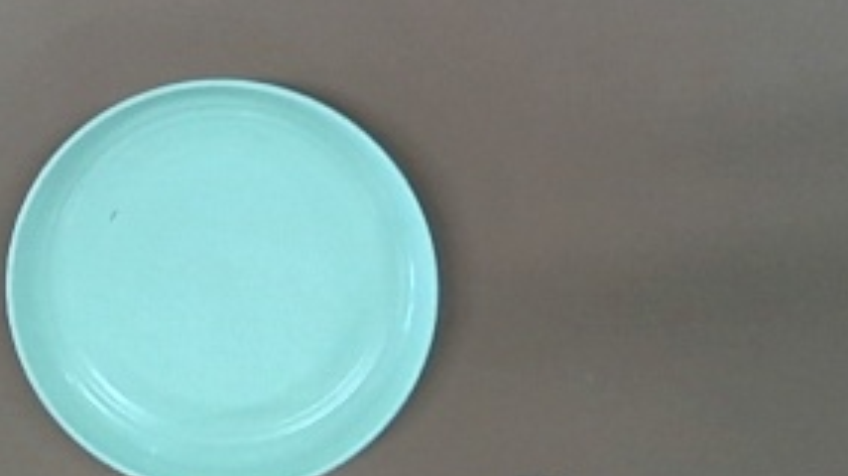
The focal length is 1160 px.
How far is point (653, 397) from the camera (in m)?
0.551
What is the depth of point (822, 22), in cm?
52.7
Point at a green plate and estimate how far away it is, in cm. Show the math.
Pixel: (218, 290)
Edges: (7, 290), (438, 290)
Size in the image = 438 - 7 = 431 px
Real size: about 19.9 cm
Depth = focal length * real size / size in the image = 1160 * 19.9 / 431 = 53.6 cm
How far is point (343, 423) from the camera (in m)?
0.544
